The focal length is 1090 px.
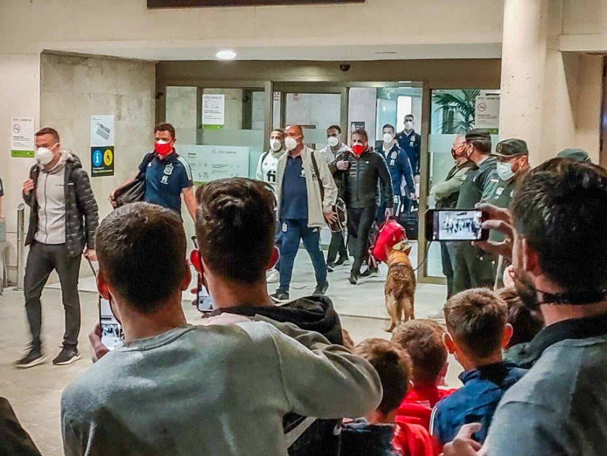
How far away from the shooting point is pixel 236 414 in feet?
6.83

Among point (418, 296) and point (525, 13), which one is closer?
point (525, 13)

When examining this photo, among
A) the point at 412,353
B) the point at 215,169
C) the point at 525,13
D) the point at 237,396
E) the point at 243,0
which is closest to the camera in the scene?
the point at 237,396

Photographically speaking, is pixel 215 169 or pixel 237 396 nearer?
pixel 237 396

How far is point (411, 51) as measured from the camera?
1116 centimetres

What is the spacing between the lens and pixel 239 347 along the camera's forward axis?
2116mm

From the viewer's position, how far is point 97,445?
2.03 meters

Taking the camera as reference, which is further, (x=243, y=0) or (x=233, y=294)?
(x=243, y=0)

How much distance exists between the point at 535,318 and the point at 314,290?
27.3ft

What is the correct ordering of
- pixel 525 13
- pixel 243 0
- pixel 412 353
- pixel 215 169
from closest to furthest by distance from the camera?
1. pixel 412 353
2. pixel 525 13
3. pixel 243 0
4. pixel 215 169

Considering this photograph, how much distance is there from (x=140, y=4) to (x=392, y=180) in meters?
4.03

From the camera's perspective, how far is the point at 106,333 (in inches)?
138

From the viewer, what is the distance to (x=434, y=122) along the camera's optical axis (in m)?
12.5

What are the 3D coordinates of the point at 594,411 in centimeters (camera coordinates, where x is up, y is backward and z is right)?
(-32, -183, 50)

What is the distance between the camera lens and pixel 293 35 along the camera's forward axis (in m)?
10.9

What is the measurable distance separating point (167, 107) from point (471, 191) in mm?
6444

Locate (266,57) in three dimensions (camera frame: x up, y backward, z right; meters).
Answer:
(1.96, -12.63, -0.42)

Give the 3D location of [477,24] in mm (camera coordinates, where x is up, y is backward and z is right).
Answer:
(1852, -9887, 1591)

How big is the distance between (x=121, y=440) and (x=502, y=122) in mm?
7891

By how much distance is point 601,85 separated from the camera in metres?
9.70

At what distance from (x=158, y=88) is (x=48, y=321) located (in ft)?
14.8

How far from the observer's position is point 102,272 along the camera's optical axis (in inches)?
88.2

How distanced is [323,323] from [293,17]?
343 inches
